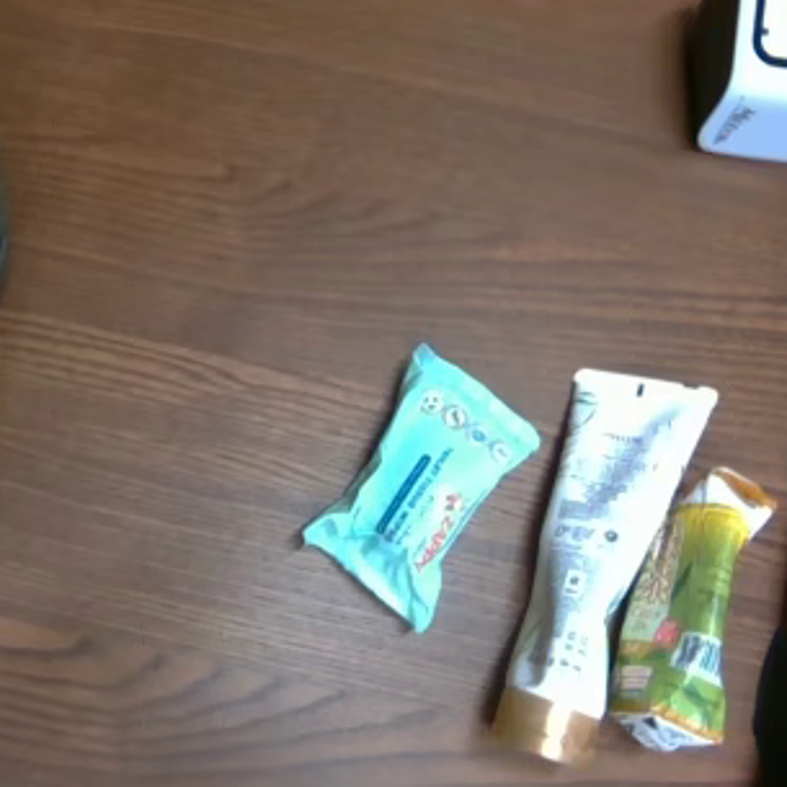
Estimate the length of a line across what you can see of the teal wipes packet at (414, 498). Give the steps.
True span ≈ 12.5 cm
Endpoints: (363, 583), (484, 387)
Span in pixels = √((484 - 363)² + (583 - 387)²) = 230 px
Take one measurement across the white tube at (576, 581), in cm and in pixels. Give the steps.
True span ≈ 21.1 cm
Endpoints: (517, 747), (648, 380)
Span in pixels = √((648 - 517)² + (747 - 380)²) = 390 px
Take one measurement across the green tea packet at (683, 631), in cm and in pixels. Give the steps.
True span ≈ 14.2 cm
Endpoints: (658, 749), (718, 469)
Span in pixels = √((718 - 658)² + (749 - 469)²) = 286 px
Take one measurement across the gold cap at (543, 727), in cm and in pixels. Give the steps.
True span ≈ 4.7 cm
Endpoints: (496, 710), (595, 747)
Span in pixels = √((595 - 496)² + (747 - 710)²) = 106 px
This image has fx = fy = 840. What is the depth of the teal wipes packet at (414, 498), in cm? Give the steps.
Depth = focal length · true span / span in pixels = 840 · 12.5 / 230 = 45.7 cm
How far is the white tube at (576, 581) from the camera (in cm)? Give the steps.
Depth = focal length · true span / span in pixels = 840 · 21.1 / 390 = 45.4 cm
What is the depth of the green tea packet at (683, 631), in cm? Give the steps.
Depth = focal length · true span / span in pixels = 840 · 14.2 / 286 = 41.7 cm
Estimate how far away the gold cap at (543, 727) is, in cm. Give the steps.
Depth = focal length · true span / span in pixels = 840 · 4.7 / 106 = 37.2 cm
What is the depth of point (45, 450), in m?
0.45
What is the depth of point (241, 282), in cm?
49.5
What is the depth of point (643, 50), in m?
0.58
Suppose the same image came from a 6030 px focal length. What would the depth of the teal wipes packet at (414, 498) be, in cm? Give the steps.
Depth = focal length · true span / span in pixels = 6030 · 12.5 / 230 = 327.7 cm
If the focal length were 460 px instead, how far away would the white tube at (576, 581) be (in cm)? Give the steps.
Depth = focal length · true span / span in pixels = 460 · 21.1 / 390 = 24.9 cm
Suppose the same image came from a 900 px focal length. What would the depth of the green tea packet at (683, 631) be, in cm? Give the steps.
Depth = focal length · true span / span in pixels = 900 · 14.2 / 286 = 44.7 cm
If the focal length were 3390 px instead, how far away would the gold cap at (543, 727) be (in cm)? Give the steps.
Depth = focal length · true span / span in pixels = 3390 · 4.7 / 106 = 150.3 cm
